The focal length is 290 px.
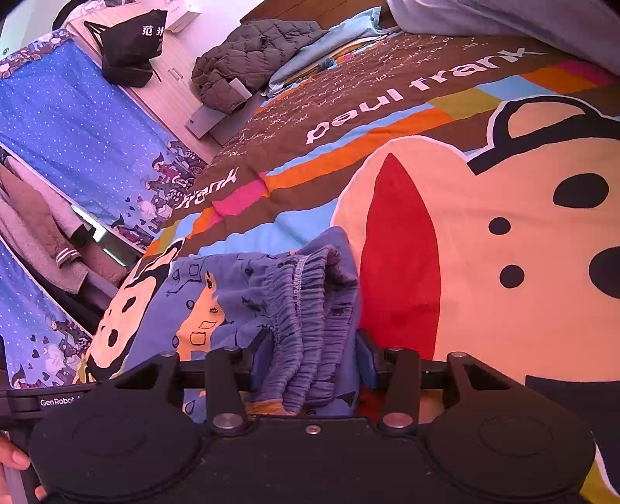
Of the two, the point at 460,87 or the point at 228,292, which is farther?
the point at 460,87

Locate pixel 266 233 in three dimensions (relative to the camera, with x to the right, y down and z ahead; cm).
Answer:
(-5.1, -3.7, 30.8)

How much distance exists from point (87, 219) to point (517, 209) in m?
1.165

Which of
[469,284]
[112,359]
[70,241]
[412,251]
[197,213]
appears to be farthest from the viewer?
[70,241]

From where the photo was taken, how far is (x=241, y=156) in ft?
2.115

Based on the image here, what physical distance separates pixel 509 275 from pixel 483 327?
3.3 cm

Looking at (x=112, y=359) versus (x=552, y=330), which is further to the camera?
(x=112, y=359)

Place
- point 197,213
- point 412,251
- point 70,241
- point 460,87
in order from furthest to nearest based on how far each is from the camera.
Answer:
1. point 70,241
2. point 197,213
3. point 460,87
4. point 412,251

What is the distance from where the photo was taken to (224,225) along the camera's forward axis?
406mm

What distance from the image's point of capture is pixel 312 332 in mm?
128

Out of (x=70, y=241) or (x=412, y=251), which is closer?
(x=412, y=251)

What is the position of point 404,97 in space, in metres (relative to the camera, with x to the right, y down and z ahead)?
(0.129, -0.240, 0.345)

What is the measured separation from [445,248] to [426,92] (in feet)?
0.923

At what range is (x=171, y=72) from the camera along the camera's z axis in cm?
130.9

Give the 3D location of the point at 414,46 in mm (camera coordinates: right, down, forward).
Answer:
(253, -554, 537)

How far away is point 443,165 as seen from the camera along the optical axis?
0.207m

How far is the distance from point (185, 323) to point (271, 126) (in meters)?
0.645

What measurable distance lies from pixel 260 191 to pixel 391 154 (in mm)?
215

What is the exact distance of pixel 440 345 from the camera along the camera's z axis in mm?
128

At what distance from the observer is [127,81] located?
100.9cm

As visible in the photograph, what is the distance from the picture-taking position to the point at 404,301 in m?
0.156

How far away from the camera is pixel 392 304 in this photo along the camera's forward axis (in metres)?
0.160

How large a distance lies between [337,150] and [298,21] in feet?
4.961
